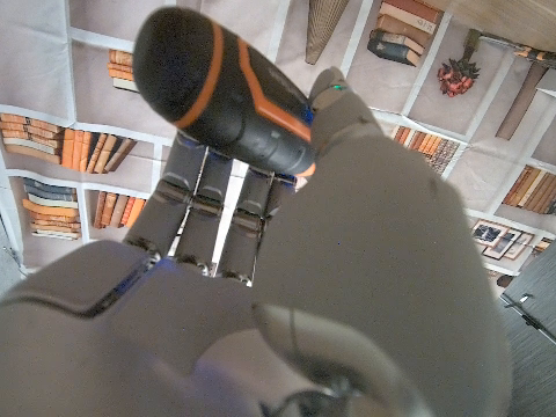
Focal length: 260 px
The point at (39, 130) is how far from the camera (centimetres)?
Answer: 46.3 cm
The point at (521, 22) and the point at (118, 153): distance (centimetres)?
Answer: 76.3 cm
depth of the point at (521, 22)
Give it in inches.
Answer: 19.6 in
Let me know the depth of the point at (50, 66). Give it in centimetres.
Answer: 41.9 cm
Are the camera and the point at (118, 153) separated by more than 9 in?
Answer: yes
